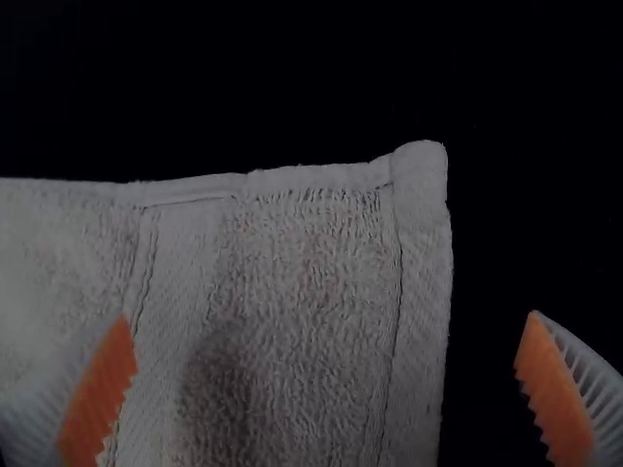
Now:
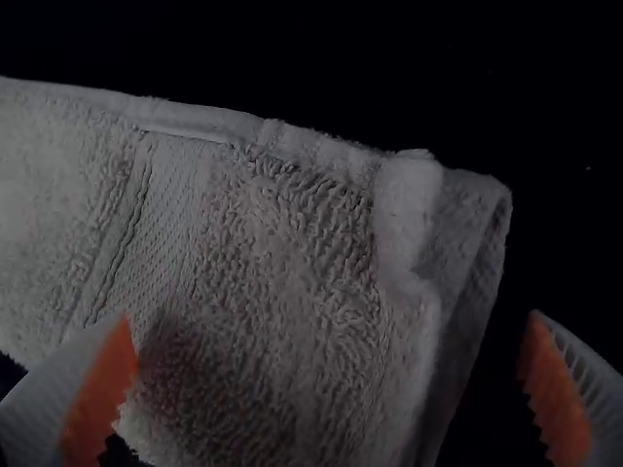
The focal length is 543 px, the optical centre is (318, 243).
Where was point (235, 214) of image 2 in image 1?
moved
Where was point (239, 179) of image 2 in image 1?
moved
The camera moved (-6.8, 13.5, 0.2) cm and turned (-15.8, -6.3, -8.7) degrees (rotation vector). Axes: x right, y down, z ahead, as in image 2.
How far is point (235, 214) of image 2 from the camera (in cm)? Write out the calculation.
Match in image 1: it moved, so can't triangulate
Depth by eye ~ 13.5 cm
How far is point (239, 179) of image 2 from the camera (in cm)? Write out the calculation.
Match in image 1: it moved, so can't triangulate
Depth by eye ~ 13.7 cm
